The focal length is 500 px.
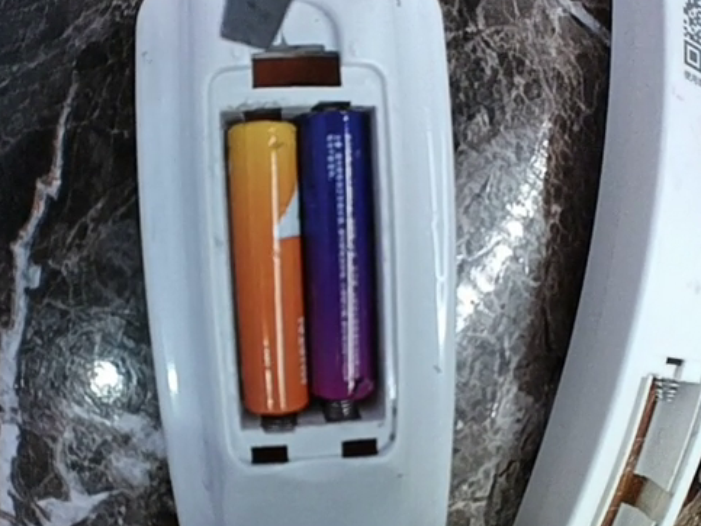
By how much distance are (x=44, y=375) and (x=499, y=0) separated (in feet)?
0.387

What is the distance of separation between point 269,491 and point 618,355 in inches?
2.58

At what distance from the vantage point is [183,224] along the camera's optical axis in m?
0.068

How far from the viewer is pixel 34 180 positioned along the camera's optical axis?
0.257ft

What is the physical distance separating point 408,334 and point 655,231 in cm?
4.9

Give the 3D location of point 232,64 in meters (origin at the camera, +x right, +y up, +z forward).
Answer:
(-0.016, 0.028, 0.065)

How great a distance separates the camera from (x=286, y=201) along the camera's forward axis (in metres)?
0.069

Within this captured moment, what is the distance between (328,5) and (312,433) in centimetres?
6.4

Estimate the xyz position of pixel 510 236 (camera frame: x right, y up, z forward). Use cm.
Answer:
(3.2, 0.5, 9.5)

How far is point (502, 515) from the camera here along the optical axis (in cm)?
10.2

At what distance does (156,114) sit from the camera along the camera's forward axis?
0.067 m

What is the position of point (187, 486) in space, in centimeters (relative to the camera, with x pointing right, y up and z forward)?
(-2.7, -3.7, 7.4)

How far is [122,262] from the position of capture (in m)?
0.083

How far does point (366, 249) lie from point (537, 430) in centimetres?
6.2

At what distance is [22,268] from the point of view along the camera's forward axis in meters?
0.079

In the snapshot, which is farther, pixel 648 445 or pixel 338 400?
pixel 648 445

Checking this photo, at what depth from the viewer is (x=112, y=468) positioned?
0.086 m

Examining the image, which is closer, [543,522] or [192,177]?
[192,177]

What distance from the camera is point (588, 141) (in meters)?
0.097

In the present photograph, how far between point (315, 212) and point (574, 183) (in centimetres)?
5.9
